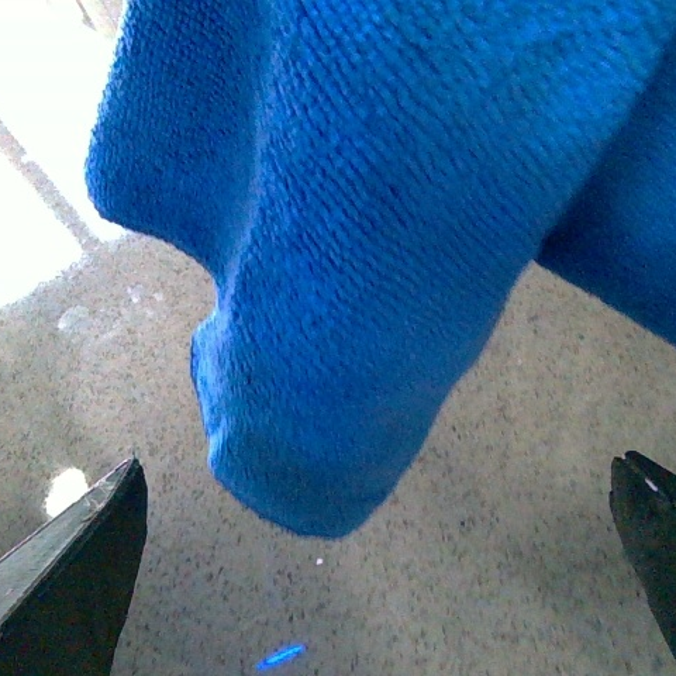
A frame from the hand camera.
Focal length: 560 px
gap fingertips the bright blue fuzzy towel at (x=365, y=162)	2.2 in
